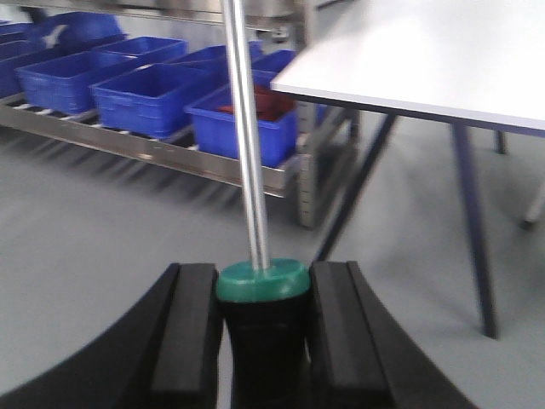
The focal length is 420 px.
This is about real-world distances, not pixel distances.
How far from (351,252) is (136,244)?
0.820 m

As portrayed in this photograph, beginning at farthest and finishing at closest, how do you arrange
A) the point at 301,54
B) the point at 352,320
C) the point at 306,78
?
the point at 301,54 > the point at 306,78 > the point at 352,320

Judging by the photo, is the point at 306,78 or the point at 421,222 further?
the point at 421,222

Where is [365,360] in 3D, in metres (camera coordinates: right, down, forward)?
(0.019, 0.033, 0.080)

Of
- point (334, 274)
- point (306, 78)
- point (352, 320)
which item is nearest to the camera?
point (352, 320)

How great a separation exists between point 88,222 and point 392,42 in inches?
53.01

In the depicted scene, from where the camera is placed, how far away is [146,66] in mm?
1832

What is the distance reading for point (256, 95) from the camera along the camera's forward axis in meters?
1.579

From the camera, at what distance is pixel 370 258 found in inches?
58.66

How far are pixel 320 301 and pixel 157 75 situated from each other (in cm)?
192.7

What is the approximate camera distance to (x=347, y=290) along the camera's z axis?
0.106 m

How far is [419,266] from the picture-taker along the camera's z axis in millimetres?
1451

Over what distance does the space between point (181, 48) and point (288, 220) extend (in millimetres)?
1227

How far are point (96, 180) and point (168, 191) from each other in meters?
0.374

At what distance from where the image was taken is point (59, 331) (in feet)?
4.434

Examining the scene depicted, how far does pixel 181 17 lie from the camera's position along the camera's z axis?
1.146m

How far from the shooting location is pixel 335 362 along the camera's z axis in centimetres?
7.9

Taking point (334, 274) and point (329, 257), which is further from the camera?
point (329, 257)

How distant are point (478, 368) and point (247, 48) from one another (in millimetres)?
1317

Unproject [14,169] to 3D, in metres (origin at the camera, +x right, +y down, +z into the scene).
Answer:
(-1.218, -0.072, 2.082)

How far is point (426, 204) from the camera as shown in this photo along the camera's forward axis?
169.1 cm

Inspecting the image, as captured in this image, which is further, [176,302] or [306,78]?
[306,78]

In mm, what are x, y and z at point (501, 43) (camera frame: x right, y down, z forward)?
(627, -370, 1110)
